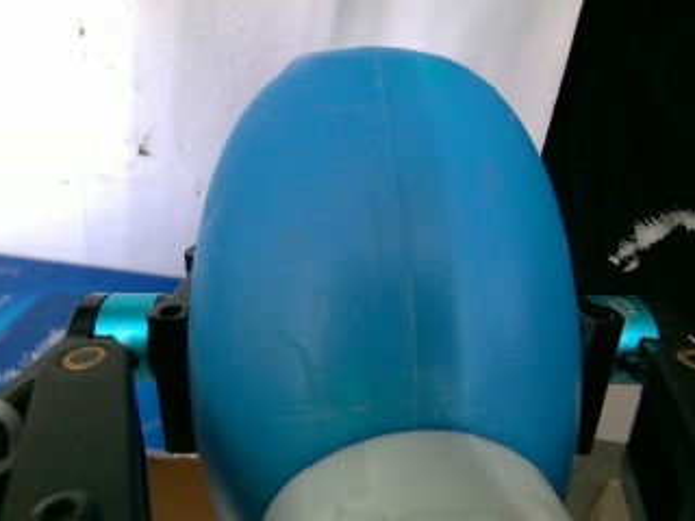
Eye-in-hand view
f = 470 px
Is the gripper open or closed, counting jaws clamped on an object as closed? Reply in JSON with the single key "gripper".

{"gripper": "closed"}

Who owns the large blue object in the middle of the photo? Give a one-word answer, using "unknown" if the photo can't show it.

Unknown

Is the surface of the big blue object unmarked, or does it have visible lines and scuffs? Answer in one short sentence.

It has visible lines and scuffs.

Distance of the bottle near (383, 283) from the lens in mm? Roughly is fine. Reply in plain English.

Depth: 64 mm.

